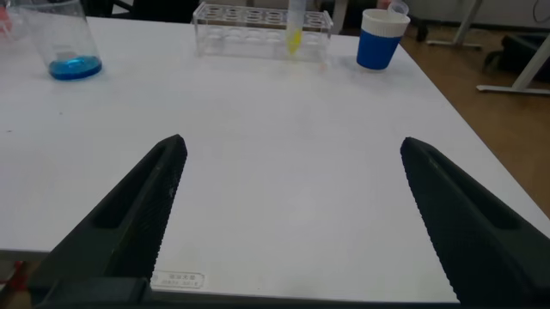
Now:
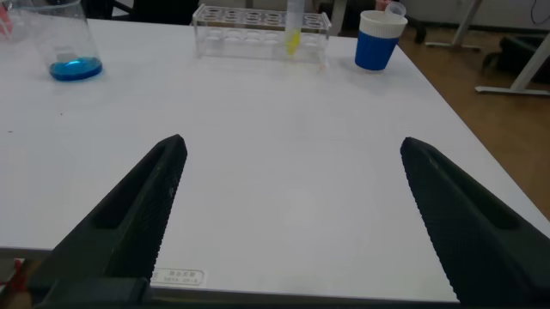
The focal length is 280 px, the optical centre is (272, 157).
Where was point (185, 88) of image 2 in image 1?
[185, 87]
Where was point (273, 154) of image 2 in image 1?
[274, 155]
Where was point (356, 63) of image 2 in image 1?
[358, 62]
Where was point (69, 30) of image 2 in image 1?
[68, 28]
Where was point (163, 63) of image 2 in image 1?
[163, 61]
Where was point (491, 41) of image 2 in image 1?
[492, 40]
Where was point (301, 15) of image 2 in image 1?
[302, 13]
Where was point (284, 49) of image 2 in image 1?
[285, 48]
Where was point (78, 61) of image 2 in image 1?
[78, 60]
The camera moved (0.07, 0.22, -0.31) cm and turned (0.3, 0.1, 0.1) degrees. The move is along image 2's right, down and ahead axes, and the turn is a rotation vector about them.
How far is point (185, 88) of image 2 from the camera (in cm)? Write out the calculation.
Match in image 1: (185, 87)
Lens distortion: small
Without the rotation = (185, 87) rotated by (-0.3, -0.1, -0.1) degrees = (184, 89)
Parallax in x = 184 - 185 = -1 px, too small to triangulate
Depth ≈ 43.2 cm
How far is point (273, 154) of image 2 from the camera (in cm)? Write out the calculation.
Match in image 1: (274, 155)
Lens distortion: small
Without the rotation = (274, 155) rotated by (-0.3, -0.1, -0.1) degrees = (274, 156)
Parallax in y = 156 - 154 = 2 px, too small to triangulate
Depth ≈ 33.6 cm
